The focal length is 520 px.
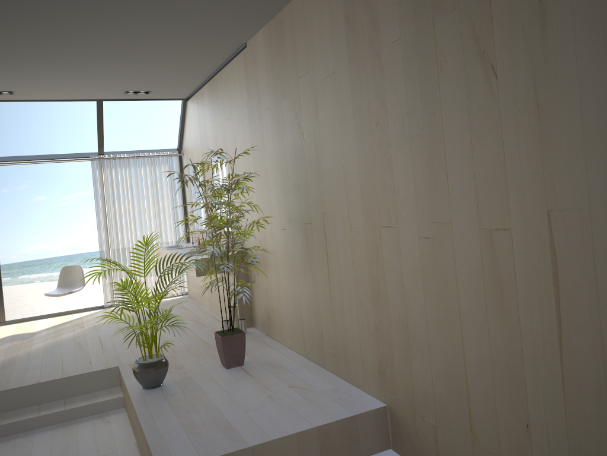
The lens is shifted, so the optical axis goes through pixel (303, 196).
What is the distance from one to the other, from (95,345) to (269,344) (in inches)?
74.0

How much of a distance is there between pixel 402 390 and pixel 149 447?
1.45 m

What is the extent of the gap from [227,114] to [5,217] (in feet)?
42.9

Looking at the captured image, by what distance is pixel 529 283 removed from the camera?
212 cm

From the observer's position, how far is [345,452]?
9.98 feet

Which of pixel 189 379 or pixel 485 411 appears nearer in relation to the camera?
pixel 485 411

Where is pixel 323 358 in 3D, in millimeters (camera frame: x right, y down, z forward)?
(149, 1219, 3942)

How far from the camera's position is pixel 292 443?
291 centimetres

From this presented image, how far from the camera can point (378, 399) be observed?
3268 mm

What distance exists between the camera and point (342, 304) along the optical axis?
11.8 ft

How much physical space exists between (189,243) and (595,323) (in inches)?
243

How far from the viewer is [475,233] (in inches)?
93.6

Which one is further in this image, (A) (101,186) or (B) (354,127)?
(A) (101,186)

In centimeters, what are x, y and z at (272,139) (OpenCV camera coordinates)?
(-26, -49, 447)

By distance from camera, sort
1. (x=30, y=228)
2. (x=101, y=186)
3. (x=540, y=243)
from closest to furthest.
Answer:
(x=540, y=243), (x=101, y=186), (x=30, y=228)

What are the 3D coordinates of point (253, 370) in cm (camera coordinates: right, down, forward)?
(-39, 134, 405)

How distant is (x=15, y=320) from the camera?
268 inches

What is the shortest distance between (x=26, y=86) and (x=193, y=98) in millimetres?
1935

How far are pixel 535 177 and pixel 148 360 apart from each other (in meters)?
2.99

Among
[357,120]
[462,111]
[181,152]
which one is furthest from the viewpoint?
[181,152]

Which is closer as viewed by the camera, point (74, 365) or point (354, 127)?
point (354, 127)

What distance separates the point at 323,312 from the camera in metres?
3.86

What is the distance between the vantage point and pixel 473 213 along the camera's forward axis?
2.38 meters
